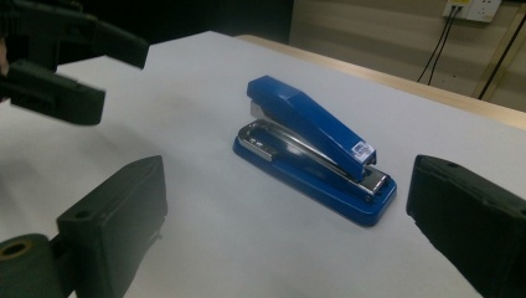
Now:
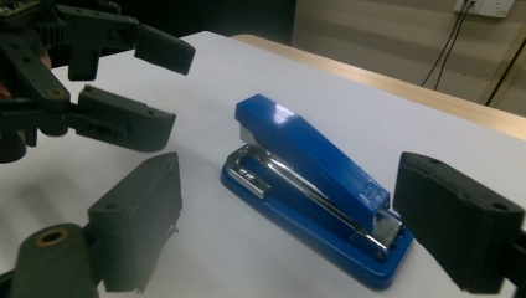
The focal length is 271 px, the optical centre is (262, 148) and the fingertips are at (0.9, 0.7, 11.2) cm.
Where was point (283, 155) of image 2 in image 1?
[288, 124]
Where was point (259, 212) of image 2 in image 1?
[268, 173]
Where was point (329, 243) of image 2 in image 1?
[327, 193]
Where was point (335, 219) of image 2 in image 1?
[333, 173]
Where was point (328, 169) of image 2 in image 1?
[325, 131]
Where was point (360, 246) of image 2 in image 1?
[352, 192]
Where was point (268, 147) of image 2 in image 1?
[275, 118]
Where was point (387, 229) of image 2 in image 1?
[374, 180]
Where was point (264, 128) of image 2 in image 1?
[272, 101]
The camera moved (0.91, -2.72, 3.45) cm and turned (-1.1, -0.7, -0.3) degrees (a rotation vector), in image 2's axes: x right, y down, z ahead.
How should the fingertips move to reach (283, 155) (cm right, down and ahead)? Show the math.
In image 1: (288, 124)
Lens distortion: small
With the camera's turn undone = (288, 124) rotated by (1.1, 0.7, 0.3) degrees = (292, 119)
Disparity in y = 119 - 155 = -36 px
Pixels from centre = 119 - 148 = -29 px
Depth = (focal length * move down - pixels from centre * move ahead) / disparity = (271 * (-2.72) - (-29) * 3.45) / (-36) = (-737.12 - (-100.05)) / (-36) = -637.07 / (-36) = 17.7 cm
Right of the camera = (x - centre x) * depth / focal length = (283 - 262) * 17.7 / 271 = 1.4 cm
Down from the camera = (y - centre y) * depth / focal length = (155 - 148) * 17.7 / 271 = 0.5 cm
From the fingertips = (right, down, depth) - fingertips = (1.4, 0.5, 17.7) - (0.9, 0.7, 11.2) = (0.5, -0.2, 6.5) cm
Between the fingers? no
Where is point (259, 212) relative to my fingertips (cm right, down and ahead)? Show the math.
In image 1: (268, 173)
Lens distortion: small
With the camera's turn undone = (268, 173) rotated by (1.1, 0.7, 0.3) degrees = (271, 168)
Disparity in y = 168 - 212 = -44 px
Pixels from centre = 168 - 148 = 20 px
Depth = (focal length * move down - pixels from centre * move ahead) / disparity = (271 * (-2.72) - 20 * 3.45) / (-44) = (-737.12 - 69) / (-44) = -806.12 / (-44) = 18.3 cm
Right of the camera = (x - centre x) * depth / focal length = (259 - 262) * 18.3 / 271 = -0.2 cm
Down from the camera = (y - centre y) * depth / focal length = (212 - 148) * 18.3 / 271 = 4.3 cm
From the fingertips = (right, down, depth) - fingertips = (-0.2, 4.3, 18.3) - (0.9, 0.7, 11.2) = (-1.1, 3.6, 7.1) cm
Between the fingers? no
